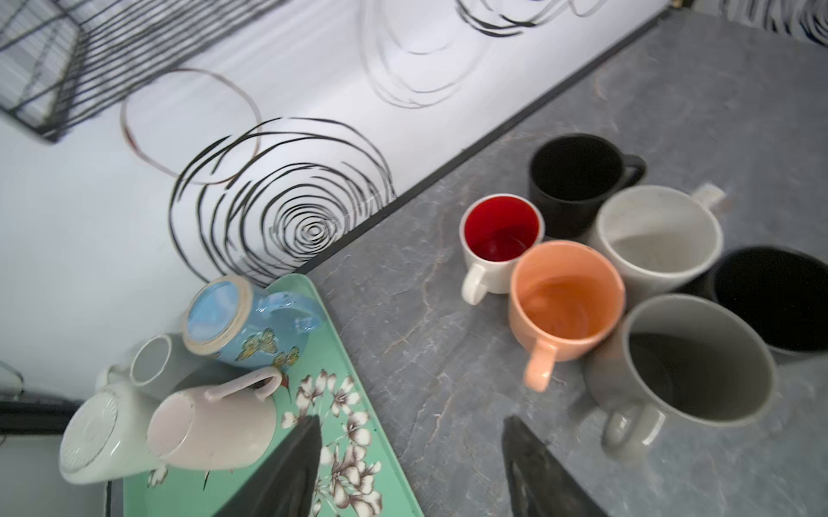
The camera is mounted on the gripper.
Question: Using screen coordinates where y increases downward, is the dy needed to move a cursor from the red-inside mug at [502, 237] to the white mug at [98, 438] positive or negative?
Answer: Positive

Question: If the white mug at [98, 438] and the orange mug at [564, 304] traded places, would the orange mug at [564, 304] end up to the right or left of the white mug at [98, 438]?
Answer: Left

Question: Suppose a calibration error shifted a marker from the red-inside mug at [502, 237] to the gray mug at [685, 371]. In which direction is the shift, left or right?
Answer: Right

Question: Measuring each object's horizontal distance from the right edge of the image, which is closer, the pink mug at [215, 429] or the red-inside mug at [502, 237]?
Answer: The red-inside mug

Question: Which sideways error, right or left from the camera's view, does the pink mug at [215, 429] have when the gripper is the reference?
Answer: Left

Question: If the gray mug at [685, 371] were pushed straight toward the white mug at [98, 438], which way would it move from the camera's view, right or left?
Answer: Left

